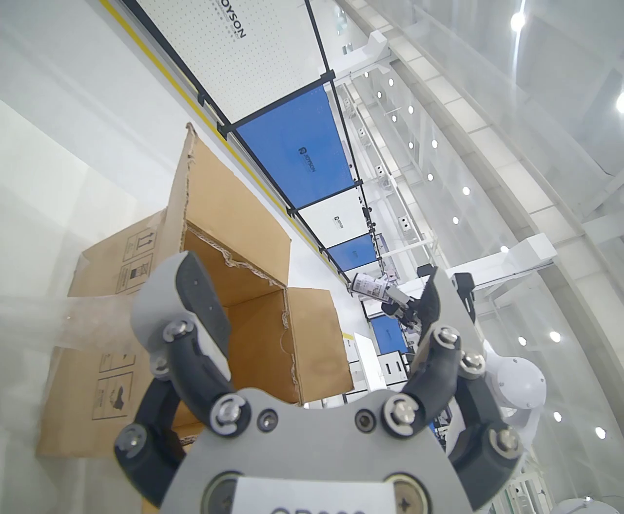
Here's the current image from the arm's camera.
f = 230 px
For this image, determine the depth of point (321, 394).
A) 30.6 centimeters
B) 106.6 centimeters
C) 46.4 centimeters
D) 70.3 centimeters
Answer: C)
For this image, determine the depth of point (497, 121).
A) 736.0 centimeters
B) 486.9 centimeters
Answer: B)
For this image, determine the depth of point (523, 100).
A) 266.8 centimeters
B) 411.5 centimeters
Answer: B)
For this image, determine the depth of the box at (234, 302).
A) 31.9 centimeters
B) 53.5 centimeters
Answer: B)
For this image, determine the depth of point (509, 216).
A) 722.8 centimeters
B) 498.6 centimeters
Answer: B)
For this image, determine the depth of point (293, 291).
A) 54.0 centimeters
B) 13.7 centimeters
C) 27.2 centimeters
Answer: A)
